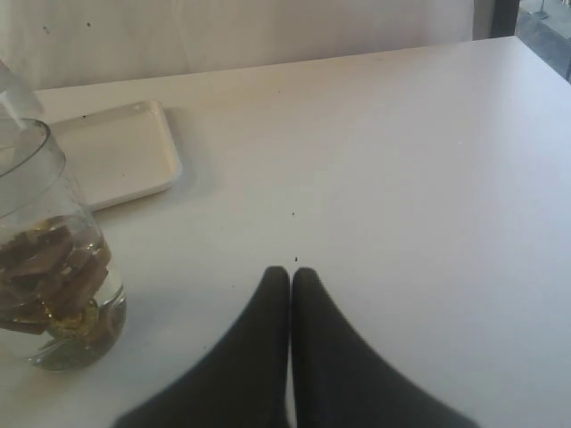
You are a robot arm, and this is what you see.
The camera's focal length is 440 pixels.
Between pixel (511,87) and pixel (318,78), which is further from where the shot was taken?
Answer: Pixel (318,78).
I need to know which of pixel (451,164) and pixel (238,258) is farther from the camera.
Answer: Pixel (451,164).
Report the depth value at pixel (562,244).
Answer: 31.7 centimeters.
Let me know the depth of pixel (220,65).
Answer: 66.0 centimeters.
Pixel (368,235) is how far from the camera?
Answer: 35.1 centimeters.
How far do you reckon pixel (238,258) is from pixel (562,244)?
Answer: 23.8 centimeters.
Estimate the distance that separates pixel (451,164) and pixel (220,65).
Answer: 38.9 centimeters.
